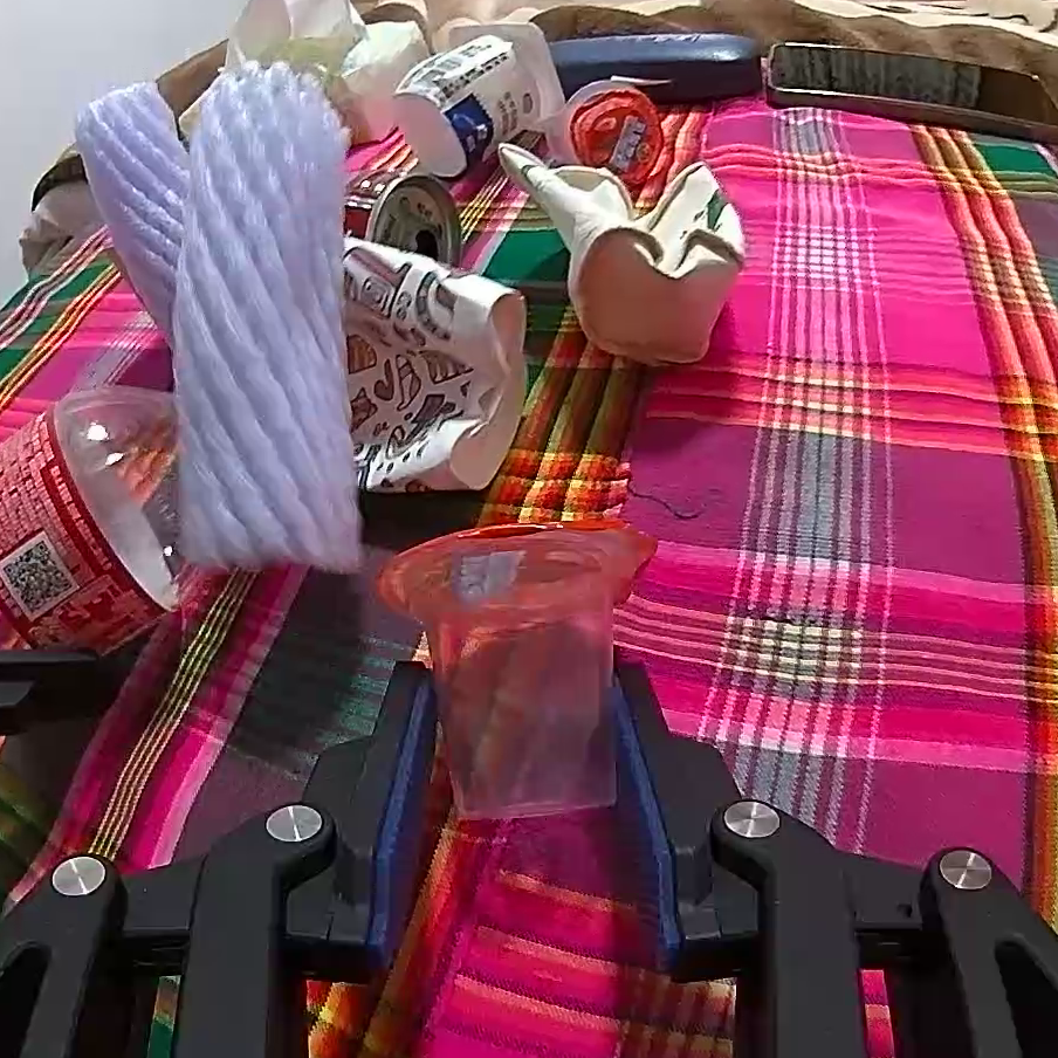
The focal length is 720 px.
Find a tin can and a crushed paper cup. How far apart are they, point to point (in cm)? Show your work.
Tin can: pixel (417, 213), depth ≈ 21.2 cm
Crushed paper cup: pixel (434, 377), depth ≈ 17.2 cm
Offset across the image ≈ 6.2 cm
Depth offset = 21.2 - 17.2 = 4.0 cm
Straight-line distance = √(offset across the image² + depth offset²) = √(6.2² + 4.0²) = 7.4 cm
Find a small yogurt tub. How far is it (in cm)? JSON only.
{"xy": [481, 84], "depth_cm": 26.7}
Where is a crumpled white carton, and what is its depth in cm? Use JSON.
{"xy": [645, 260], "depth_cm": 15.2}
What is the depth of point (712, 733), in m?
0.12
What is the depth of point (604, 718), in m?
0.11
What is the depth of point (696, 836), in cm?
7.5
